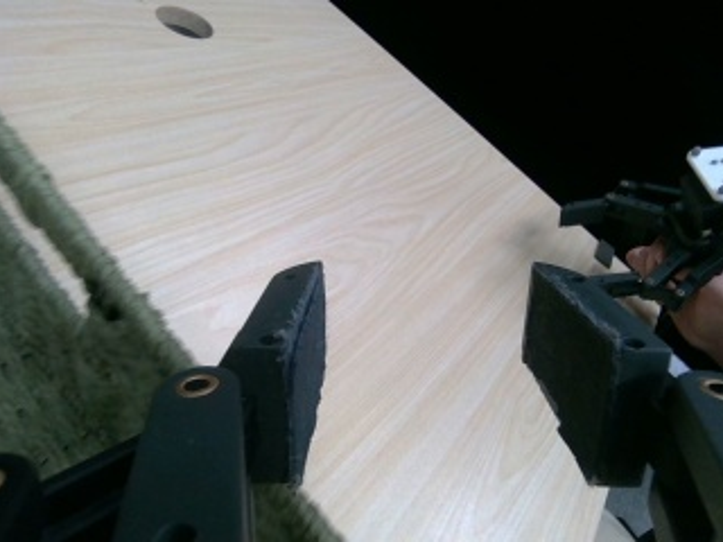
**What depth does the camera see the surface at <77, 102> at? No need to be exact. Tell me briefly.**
33 centimeters from the camera.

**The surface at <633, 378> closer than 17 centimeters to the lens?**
Yes

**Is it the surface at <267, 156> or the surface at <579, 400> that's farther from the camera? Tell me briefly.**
The surface at <267, 156> is more distant.

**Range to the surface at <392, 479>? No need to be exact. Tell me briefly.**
The camera is 26 centimeters from the surface at <392, 479>.

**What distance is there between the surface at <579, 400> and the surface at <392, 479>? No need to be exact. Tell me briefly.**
Close to 21 centimeters.

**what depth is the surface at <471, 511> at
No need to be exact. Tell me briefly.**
About 27 centimeters from the camera.

